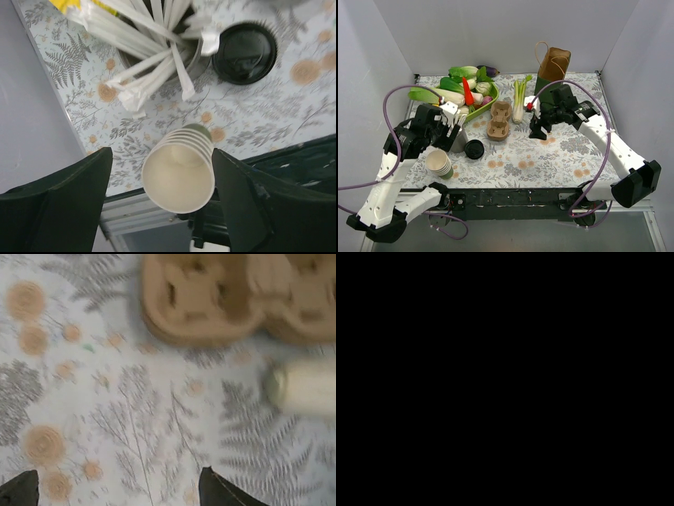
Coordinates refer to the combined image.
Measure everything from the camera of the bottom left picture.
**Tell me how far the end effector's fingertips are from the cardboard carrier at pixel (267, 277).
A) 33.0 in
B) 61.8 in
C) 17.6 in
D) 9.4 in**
D

